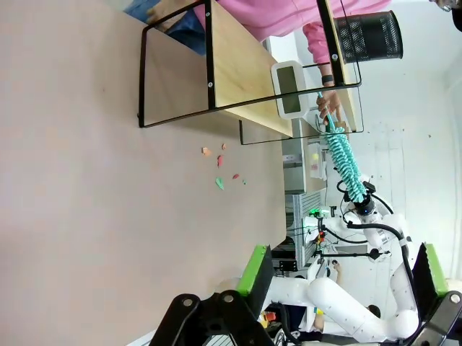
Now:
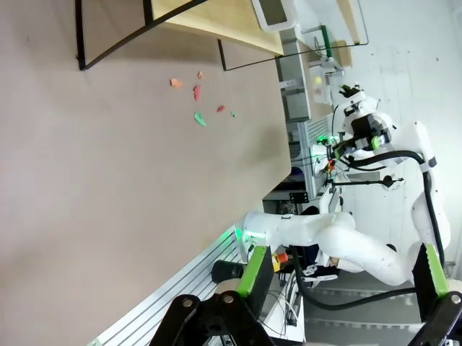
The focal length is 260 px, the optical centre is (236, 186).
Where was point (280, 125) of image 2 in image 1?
[280, 194]
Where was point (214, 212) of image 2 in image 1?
[221, 263]
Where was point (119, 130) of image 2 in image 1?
[162, 182]
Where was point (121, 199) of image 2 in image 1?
[157, 237]
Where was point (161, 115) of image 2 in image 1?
[191, 176]
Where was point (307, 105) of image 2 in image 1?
[304, 179]
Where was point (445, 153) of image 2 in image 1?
[432, 227]
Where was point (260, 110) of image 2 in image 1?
[266, 181]
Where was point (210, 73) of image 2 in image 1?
[231, 145]
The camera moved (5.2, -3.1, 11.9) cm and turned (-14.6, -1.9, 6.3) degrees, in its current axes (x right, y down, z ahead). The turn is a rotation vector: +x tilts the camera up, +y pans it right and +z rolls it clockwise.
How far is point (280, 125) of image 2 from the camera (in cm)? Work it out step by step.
Same point in image 1: (280, 194)
Lens distortion: small
Corrected for the turn = (280, 194) rotated by (14.6, 1.9, -6.3) degrees = (287, 121)
Disparity in x = 287 - 280 = 7 px, too small to triangulate
Depth: about 97.3 cm
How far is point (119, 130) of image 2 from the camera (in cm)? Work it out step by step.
Same point in image 1: (162, 182)
Lens distortion: too large to triangulate
Depth: about 39.9 cm
